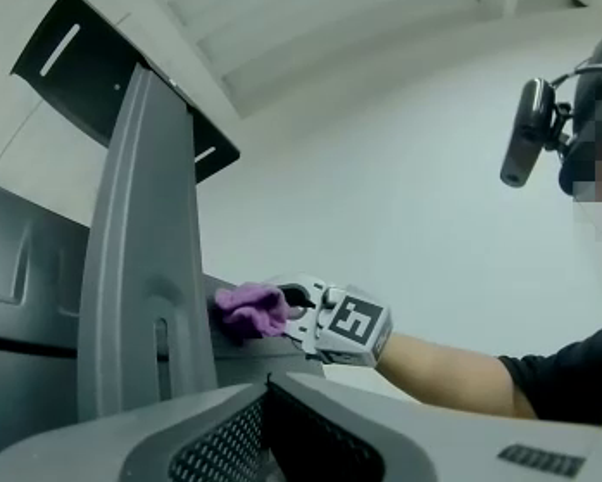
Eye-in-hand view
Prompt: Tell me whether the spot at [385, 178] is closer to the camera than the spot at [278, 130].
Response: Yes.

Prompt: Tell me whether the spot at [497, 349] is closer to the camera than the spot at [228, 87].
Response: Yes.

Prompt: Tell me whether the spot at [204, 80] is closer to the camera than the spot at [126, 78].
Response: No.

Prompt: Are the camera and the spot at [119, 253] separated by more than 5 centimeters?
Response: Yes.

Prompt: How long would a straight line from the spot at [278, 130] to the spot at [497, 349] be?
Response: 120.6 centimeters.

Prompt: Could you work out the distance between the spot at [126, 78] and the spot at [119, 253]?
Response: 21.4 centimeters.

